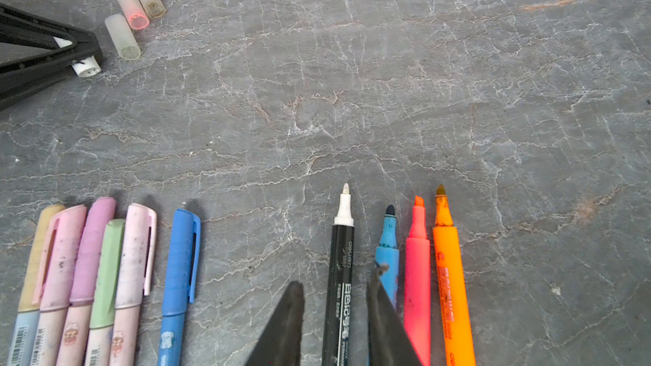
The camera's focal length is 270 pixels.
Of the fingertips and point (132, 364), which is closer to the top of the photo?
the fingertips
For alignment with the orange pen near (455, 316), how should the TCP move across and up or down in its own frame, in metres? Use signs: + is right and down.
[+0.072, +0.065]
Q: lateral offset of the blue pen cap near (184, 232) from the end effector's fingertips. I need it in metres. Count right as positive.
-0.095
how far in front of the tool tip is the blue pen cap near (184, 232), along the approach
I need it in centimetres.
7.1
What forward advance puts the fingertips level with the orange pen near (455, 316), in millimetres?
37
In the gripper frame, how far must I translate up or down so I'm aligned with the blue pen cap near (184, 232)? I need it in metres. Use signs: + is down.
+0.039
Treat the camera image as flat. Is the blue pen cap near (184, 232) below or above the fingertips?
above
